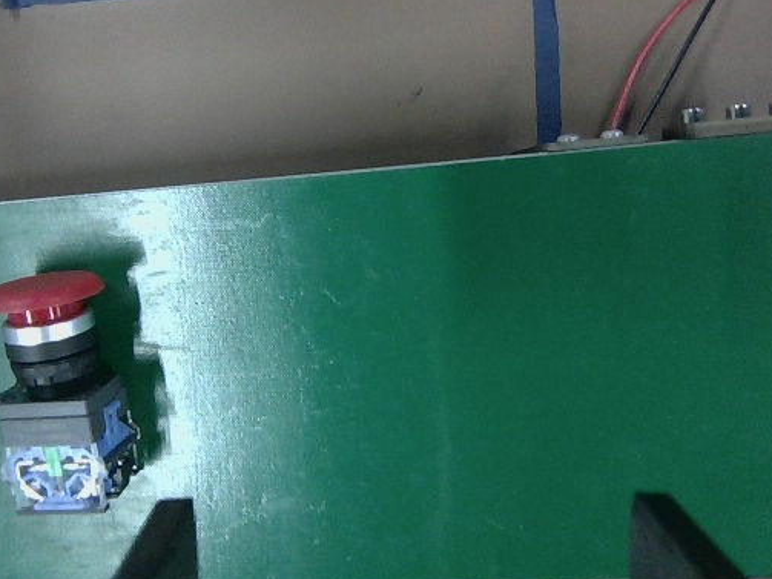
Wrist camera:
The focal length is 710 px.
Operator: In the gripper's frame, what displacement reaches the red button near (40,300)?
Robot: Left 118 millimeters, up 33 millimeters, forward 83 millimeters
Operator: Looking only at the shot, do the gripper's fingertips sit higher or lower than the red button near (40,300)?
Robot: Lower
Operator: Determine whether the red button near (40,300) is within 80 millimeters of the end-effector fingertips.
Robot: No
